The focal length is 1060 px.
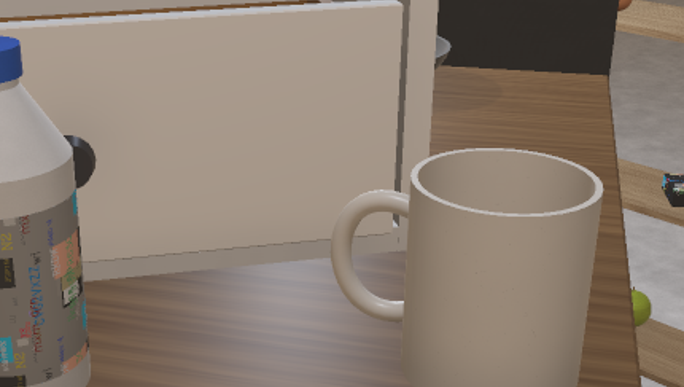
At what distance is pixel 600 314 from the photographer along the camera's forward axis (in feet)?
1.846

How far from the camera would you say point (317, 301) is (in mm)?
566

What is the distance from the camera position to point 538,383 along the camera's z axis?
0.469 metres

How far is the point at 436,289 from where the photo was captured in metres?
0.463

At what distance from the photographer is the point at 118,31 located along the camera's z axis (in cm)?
52.1

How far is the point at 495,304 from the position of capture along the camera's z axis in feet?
1.483

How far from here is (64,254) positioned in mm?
447

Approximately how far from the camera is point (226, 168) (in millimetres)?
565

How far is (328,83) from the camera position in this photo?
0.563m
